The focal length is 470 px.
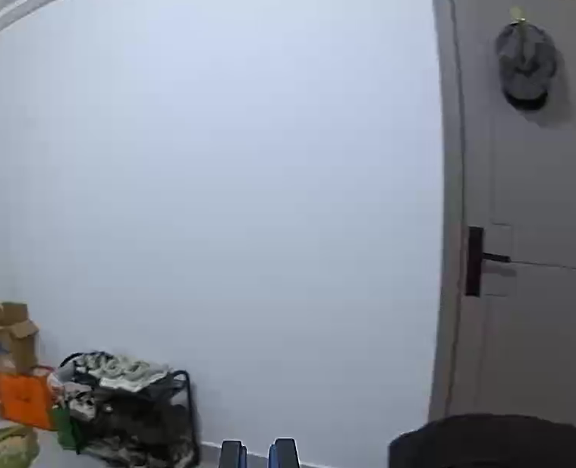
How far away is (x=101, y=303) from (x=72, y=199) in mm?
521

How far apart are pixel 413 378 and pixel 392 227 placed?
55.7 centimetres

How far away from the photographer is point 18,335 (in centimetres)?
217.3

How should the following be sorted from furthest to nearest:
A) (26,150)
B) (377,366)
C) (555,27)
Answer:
(26,150) → (377,366) → (555,27)

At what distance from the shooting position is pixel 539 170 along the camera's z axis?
140.5 centimetres

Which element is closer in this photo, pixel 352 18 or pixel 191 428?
pixel 352 18

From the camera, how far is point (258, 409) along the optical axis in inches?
73.36

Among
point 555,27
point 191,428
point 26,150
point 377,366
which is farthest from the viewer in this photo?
point 26,150

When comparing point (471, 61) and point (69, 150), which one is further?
point (69, 150)

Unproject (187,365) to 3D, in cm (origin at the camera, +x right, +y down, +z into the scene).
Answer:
(-44.0, 56.5, 194.6)

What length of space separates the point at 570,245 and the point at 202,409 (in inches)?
65.19

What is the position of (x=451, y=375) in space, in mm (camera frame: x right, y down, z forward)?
(604, 490, 1571)

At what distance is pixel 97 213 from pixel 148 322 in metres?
0.557

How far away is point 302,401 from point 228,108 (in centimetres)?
119.6

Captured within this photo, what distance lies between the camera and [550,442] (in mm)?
607

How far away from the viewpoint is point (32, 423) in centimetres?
221.2

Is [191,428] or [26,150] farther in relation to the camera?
[26,150]

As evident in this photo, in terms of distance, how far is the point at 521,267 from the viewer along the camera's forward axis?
1456 millimetres

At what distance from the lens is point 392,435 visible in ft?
5.514

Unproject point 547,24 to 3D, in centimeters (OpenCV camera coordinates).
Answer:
(88.3, -76.9, 132.2)

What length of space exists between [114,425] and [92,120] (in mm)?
1390

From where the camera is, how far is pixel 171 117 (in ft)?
6.034

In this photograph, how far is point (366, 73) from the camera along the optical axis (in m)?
1.574
